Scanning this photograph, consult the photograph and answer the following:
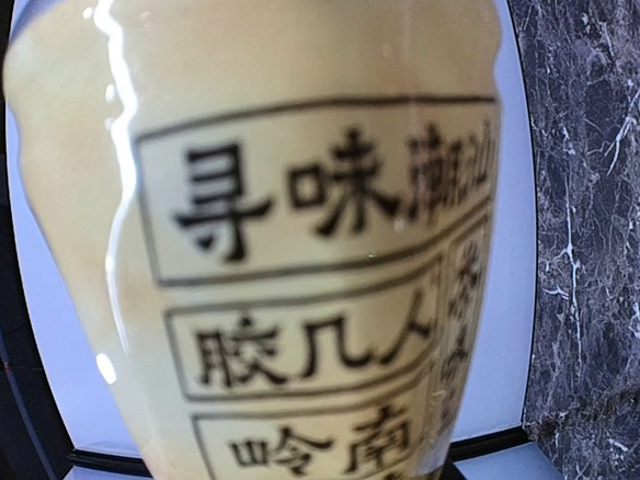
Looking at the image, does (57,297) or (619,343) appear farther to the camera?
(57,297)

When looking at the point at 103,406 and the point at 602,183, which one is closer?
the point at 602,183

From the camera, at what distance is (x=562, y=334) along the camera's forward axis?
1.535ft

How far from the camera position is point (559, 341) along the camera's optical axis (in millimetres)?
475

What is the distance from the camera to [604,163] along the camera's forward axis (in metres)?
0.353

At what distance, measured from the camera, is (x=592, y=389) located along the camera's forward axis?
387 millimetres

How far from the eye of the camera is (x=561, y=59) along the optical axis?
1.291ft

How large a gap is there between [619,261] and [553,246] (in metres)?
0.147

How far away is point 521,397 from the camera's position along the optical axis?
604 mm

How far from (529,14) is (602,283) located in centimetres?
39.6

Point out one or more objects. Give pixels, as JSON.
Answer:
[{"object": "tall yellow-labelled bottle", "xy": [303, 248]}]

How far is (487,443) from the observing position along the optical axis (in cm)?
59.7

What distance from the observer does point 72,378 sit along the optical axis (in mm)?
599

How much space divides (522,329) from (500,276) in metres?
0.112

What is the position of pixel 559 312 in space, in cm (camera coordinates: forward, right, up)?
(47.7, 35.7, -10.9)

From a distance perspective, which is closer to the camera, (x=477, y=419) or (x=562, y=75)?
(x=562, y=75)

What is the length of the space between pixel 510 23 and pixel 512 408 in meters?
0.689

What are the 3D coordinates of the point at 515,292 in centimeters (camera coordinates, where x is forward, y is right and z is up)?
(57.4, 33.1, -8.8)
